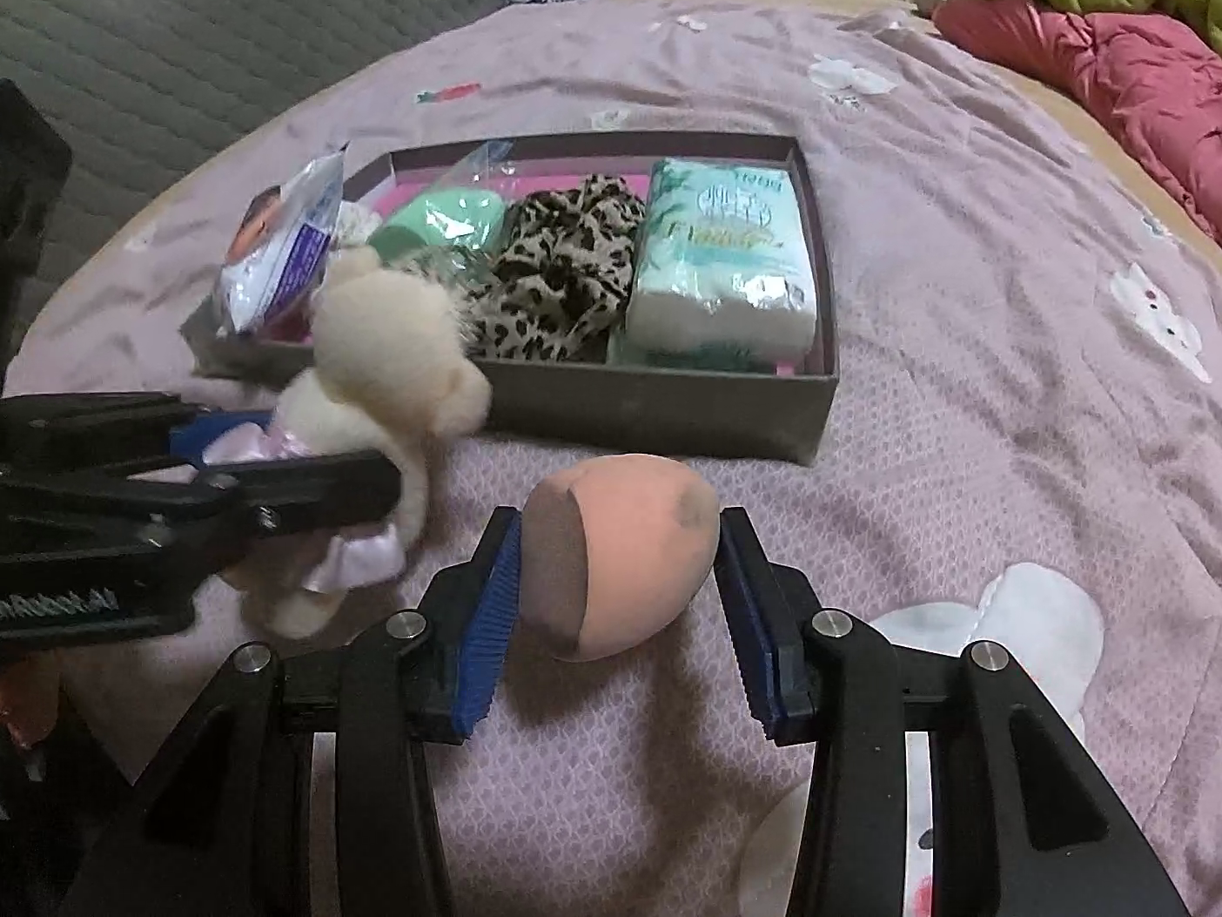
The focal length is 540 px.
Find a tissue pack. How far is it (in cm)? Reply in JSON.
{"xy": [730, 256], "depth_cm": 14.8}
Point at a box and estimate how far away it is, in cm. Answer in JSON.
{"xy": [678, 413], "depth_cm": 16.3}
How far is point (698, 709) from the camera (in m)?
0.122
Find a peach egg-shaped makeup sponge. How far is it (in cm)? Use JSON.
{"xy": [617, 552], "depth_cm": 9.2}
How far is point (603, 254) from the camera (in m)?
0.169
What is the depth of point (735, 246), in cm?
15.1
